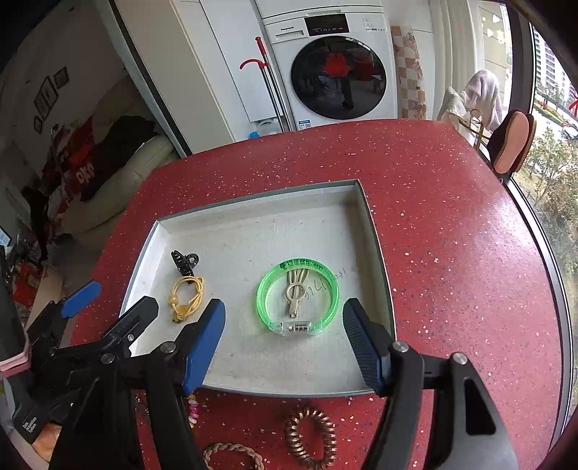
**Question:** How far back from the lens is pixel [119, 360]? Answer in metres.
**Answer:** 0.064 m

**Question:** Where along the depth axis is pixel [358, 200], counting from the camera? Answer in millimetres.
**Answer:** 243 mm

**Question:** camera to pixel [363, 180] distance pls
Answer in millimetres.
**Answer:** 279 mm

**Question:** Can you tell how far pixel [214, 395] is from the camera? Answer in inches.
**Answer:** 6.7 in

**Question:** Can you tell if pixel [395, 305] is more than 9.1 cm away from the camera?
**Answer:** yep

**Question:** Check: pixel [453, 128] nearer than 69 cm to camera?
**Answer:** yep

